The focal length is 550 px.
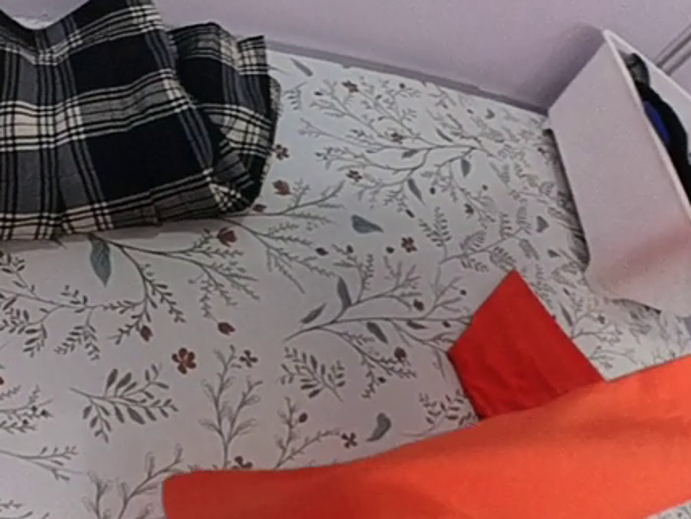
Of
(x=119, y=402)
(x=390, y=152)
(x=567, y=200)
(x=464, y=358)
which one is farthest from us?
(x=567, y=200)

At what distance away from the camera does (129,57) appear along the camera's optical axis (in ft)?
1.173

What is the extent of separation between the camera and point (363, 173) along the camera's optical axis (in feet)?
1.688

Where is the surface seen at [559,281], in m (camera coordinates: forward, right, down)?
(0.589, 0.242, 0.025)

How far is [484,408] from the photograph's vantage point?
17.46 inches

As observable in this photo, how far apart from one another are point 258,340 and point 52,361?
0.143m

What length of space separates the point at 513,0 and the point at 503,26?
4.3 centimetres

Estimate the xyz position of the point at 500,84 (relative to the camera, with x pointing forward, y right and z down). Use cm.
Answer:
(73.7, 22.2, -24.8)

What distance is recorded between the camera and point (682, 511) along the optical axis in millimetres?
521

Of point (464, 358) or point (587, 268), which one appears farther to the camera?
point (587, 268)

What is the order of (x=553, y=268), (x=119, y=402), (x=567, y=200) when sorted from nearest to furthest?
(x=119, y=402) → (x=553, y=268) → (x=567, y=200)

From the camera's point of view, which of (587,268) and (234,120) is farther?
(587,268)

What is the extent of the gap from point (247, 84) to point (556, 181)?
1.466ft

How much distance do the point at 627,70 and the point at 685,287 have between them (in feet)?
0.957

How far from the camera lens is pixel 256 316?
390 mm

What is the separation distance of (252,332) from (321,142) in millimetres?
210

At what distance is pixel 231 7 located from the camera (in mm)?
504

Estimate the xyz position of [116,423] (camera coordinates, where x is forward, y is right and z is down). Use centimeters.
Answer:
(30.6, -13.9, 10.1)

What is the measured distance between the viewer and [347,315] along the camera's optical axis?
429 mm

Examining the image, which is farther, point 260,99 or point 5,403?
point 260,99

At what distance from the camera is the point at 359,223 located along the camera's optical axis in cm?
48.2

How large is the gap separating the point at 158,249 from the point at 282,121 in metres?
0.186

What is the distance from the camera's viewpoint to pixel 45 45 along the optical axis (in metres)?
0.357
